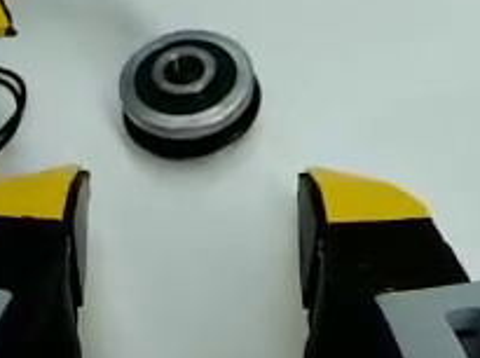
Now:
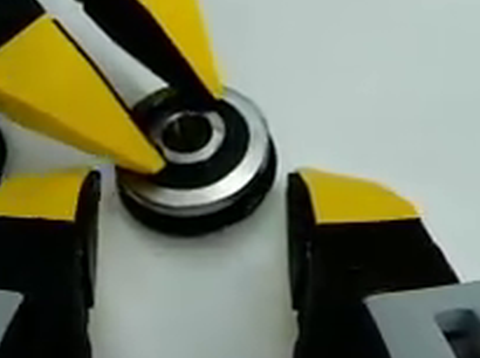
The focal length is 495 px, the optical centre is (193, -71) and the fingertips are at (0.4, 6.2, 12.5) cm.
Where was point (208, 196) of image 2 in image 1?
[200, 121]
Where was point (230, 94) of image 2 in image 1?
[222, 40]
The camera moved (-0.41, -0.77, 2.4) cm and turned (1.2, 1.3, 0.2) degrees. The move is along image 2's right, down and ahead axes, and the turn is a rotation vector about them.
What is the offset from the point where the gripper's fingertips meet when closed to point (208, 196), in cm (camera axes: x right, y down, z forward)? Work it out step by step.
Match in image 1: (200, 121)
Lens distortion: too large to triangulate
Estimated depth ~ 10.5 cm
Right of the camera ~ 0.4 cm
Down from the camera ~ 6.3 cm
Offset = (right, down, depth) - fingertips = (0.4, 6.3, 10.5) - (0.4, 6.2, 12.5) = (0.0, 0.1, -2.0) cm
Between the fingers? yes
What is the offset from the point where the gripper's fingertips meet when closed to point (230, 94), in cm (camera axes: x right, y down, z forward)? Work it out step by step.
Match in image 1: (222, 40)
Lens distortion: too large to triangulate
Estimated depth ~ 13.1 cm
Right of the camera ~ 1.0 cm
Down from the camera ~ 4.6 cm
Offset = (right, down, depth) - fingertips = (1.0, 4.6, 13.1) - (0.4, 6.2, 12.5) = (0.6, -1.6, 0.6) cm
Between the fingers? maybe
